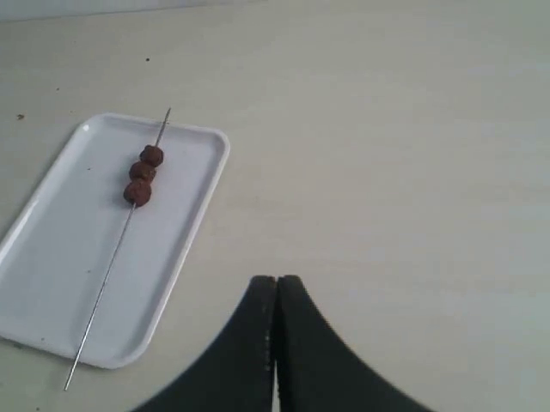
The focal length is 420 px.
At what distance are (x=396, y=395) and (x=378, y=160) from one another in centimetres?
38.8

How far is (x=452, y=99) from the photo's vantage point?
0.470m

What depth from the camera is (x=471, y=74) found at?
48.6 cm

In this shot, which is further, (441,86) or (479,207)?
(441,86)

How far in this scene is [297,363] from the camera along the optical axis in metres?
0.075

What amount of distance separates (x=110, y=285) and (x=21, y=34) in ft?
1.541

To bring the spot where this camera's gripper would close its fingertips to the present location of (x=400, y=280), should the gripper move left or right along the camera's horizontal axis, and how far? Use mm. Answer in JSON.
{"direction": "right", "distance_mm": 109}

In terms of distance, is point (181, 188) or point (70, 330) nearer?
point (70, 330)

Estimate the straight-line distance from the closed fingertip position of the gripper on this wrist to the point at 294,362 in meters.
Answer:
0.045

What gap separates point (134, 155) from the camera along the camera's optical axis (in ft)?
1.586

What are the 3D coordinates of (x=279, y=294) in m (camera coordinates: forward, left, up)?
(0.102, -0.001, -0.025)

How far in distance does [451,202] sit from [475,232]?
34mm

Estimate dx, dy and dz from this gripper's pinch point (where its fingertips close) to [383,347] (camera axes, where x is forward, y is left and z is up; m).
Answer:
(0.223, -0.087, -0.093)

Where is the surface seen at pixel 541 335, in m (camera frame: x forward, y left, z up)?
(0.334, -0.210, -0.114)

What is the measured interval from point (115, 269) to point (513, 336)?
0.350 m

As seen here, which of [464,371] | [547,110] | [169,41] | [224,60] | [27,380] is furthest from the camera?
[169,41]

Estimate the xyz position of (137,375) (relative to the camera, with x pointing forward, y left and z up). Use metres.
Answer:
(0.354, 0.112, -0.154)

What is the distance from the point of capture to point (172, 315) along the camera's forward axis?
0.377 metres

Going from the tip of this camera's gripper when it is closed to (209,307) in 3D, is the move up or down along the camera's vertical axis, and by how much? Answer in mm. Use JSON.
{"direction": "down", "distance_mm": 71}

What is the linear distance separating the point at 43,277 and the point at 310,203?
0.269m

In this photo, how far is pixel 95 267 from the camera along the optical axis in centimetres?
41.2

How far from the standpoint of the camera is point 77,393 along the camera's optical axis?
0.352 m

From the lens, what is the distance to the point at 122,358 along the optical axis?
363 millimetres

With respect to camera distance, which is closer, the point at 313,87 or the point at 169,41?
the point at 313,87

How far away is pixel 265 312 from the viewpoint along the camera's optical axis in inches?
3.70

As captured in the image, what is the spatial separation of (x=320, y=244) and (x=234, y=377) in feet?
1.083

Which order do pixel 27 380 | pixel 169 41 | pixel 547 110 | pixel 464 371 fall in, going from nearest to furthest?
1. pixel 464 371
2. pixel 27 380
3. pixel 547 110
4. pixel 169 41
